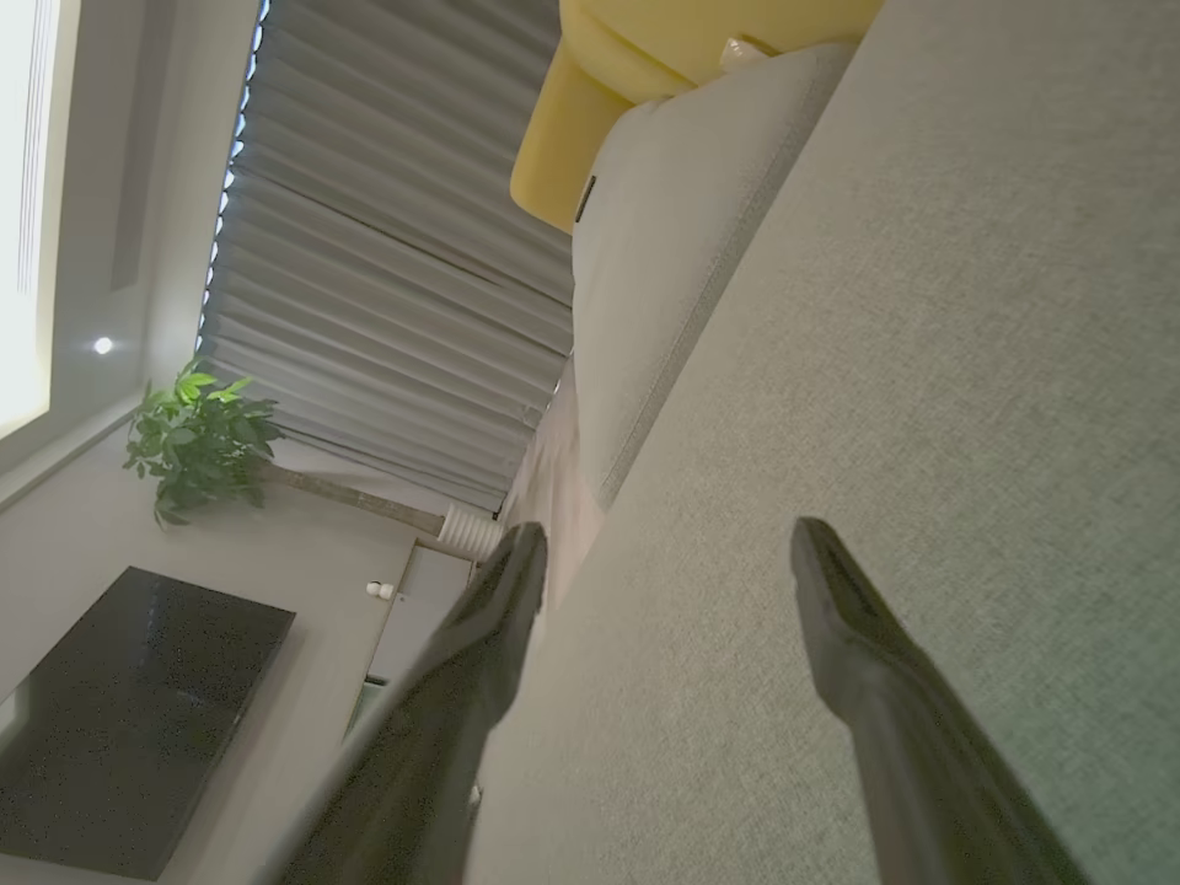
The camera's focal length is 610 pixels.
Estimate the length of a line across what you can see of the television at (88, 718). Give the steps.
True size ~ 73.8 cm
Opposite edges: (20, 683), (207, 780)
Size in pixels = sqrt((207 - 20)**2 + (780 - 683)**2) = 211 px
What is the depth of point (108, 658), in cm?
226.8
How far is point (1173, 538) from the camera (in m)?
0.12
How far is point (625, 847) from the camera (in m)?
0.26
